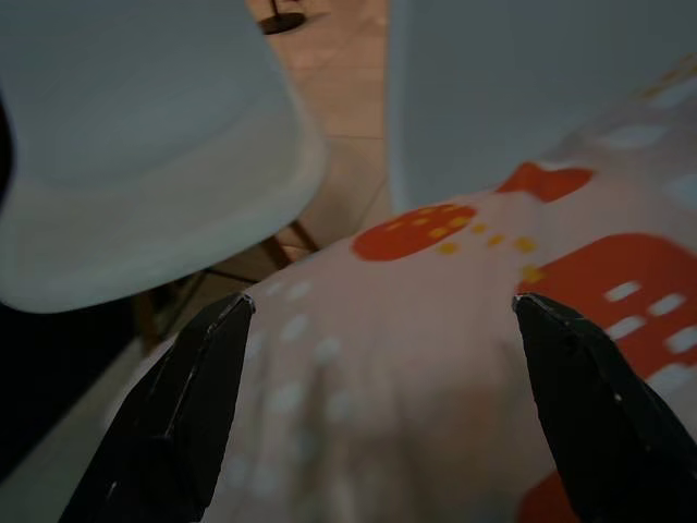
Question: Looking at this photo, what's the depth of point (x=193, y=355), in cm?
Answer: The camera is 8.3cm from point (x=193, y=355).

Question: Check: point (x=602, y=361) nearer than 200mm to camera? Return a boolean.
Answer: true

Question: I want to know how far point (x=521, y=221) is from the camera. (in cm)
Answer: About 19.8cm from the camera.

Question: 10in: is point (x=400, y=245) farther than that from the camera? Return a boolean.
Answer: false

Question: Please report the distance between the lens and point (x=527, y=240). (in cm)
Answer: Roughly 18.8cm.

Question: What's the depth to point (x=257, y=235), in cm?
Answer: Close to 57.8cm.

